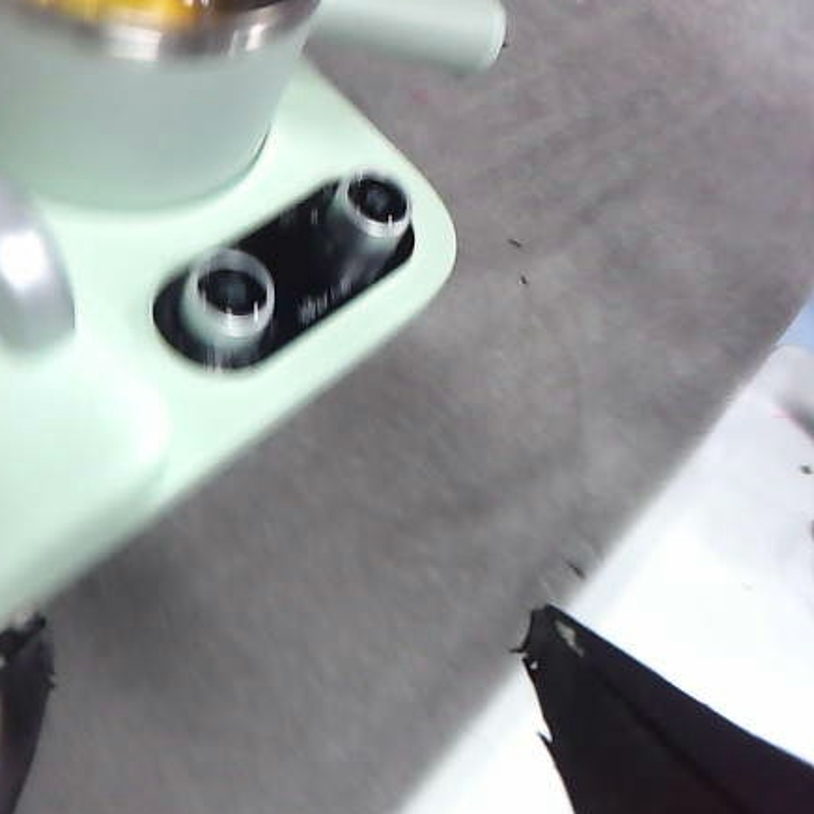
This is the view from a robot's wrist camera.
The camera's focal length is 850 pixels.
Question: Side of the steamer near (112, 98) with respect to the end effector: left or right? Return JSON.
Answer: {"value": "left"}

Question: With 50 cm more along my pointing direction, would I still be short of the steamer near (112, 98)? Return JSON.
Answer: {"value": false}

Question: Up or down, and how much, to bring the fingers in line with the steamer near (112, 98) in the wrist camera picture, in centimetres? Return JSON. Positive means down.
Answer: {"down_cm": -7.7}

